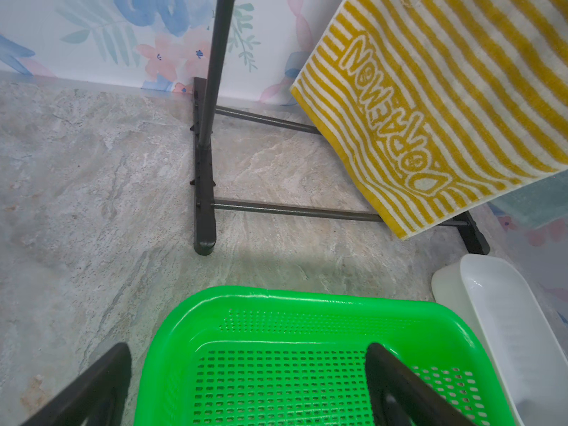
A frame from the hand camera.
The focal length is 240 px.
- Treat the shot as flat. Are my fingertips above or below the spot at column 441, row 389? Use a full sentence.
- The fingertips appear above the spot at column 441, row 389 in the shot.
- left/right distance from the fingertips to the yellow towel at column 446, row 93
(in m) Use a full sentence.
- The side offset from the fingertips to the yellow towel at column 446, row 93 works out to 0.242 m right.
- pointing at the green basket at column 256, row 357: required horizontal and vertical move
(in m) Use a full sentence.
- To aim the arm at the green basket at column 256, row 357, jog it 0.004 m right and 0.180 m down.
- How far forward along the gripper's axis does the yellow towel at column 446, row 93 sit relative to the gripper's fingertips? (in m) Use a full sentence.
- Along where the gripper points, the separation between its tips and the yellow towel at column 446, row 93 is 0.269 m.
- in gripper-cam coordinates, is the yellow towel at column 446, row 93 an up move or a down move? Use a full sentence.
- In the wrist camera image, pointing straight at the yellow towel at column 446, row 93 requires the gripper to move up.
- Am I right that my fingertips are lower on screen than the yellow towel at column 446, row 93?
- Yes.
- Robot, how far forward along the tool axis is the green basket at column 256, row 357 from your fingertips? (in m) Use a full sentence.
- Projected onto the approach axis, the distance from the fingertips to the green basket at column 256, row 357 comes to 0.121 m.
